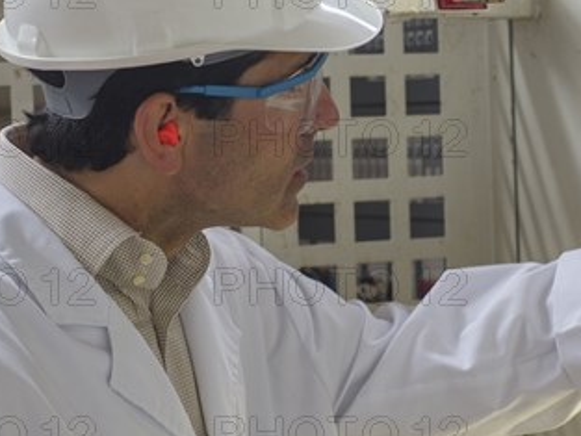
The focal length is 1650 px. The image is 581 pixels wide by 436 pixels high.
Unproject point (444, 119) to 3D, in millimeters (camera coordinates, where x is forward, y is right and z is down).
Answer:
(1794, 168, -108)

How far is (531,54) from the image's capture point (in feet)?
5.72

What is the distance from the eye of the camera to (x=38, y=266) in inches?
51.6

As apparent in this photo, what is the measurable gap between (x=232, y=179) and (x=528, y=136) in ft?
1.60

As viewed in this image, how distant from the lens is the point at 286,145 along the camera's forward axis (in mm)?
1401

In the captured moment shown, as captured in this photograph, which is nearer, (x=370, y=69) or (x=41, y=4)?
(x=41, y=4)

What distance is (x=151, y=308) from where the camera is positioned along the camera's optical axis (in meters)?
1.44

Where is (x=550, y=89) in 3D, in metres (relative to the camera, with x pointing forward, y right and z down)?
(1.72, 0.27, -0.14)

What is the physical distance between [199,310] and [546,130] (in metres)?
0.47

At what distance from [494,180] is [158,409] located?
0.62m

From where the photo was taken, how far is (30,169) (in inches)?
53.6

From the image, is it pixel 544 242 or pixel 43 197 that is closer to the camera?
pixel 43 197

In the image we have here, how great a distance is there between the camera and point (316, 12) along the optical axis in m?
1.40

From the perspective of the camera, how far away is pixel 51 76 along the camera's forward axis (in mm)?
1376

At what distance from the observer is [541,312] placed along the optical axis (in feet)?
5.19

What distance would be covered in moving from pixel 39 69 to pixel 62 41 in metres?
0.04

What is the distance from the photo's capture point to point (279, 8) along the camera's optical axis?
1.35 metres

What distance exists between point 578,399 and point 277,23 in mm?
494

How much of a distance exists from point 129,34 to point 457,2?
1.40 ft

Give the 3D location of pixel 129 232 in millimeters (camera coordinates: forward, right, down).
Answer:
(1358, -132, 12)

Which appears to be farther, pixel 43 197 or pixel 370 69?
pixel 370 69
